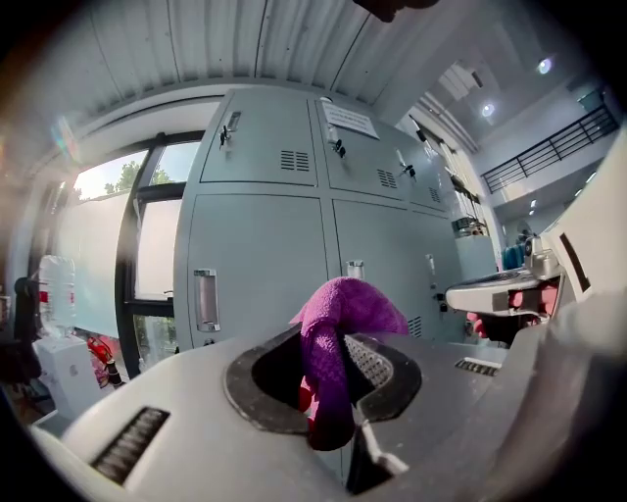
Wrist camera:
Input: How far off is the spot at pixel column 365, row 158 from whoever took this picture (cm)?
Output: 40.1
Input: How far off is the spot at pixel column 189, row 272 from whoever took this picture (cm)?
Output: 20.9
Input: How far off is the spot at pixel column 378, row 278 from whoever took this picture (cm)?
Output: 32.2
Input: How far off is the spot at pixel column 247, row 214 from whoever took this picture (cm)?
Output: 26.1
